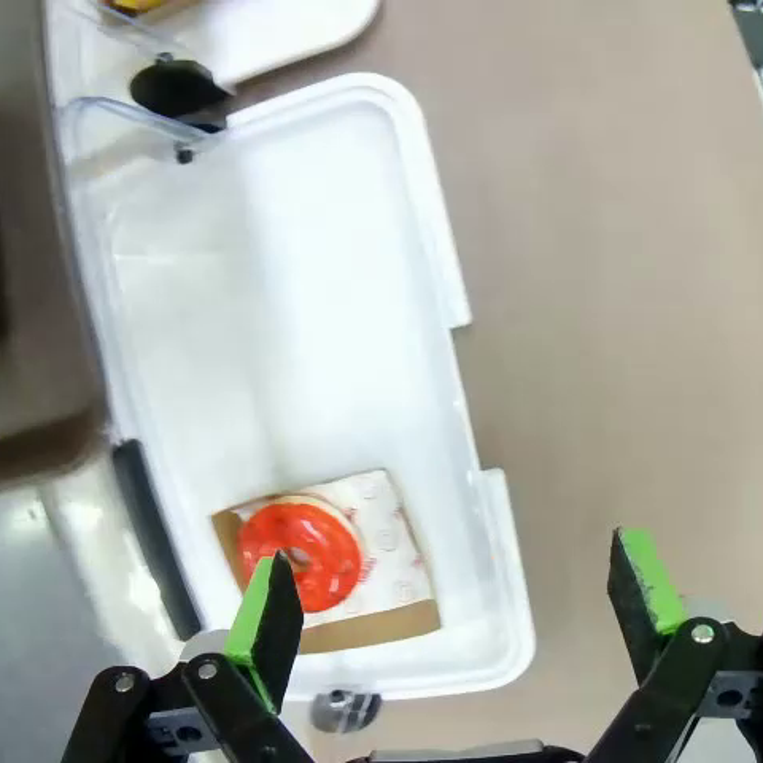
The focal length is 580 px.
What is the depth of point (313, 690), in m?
0.423
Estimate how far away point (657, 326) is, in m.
0.366
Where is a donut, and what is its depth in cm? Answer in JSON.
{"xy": [301, 525], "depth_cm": 39.0}
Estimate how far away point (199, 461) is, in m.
0.428
